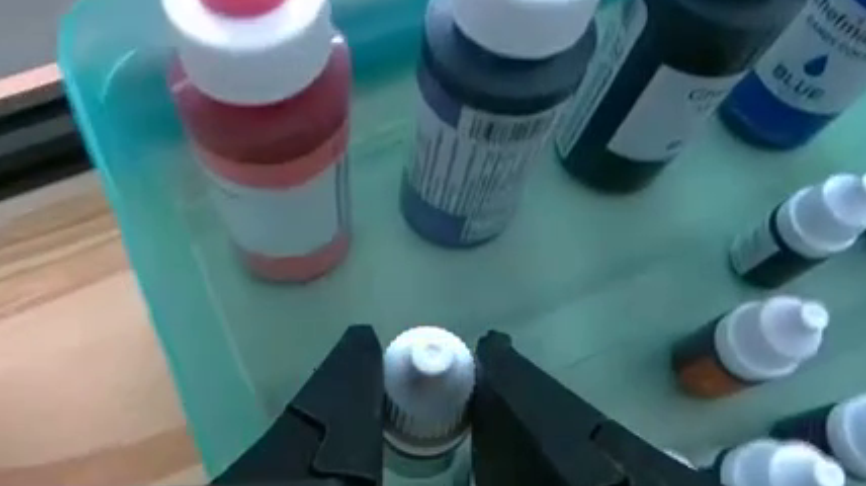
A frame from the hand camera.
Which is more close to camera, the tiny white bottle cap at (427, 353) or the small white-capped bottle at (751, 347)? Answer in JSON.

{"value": "tiny white bottle cap"}

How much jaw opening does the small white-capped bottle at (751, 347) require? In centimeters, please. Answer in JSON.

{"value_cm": 1.8}

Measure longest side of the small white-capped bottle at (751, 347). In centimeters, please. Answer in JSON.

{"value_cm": 4.1}

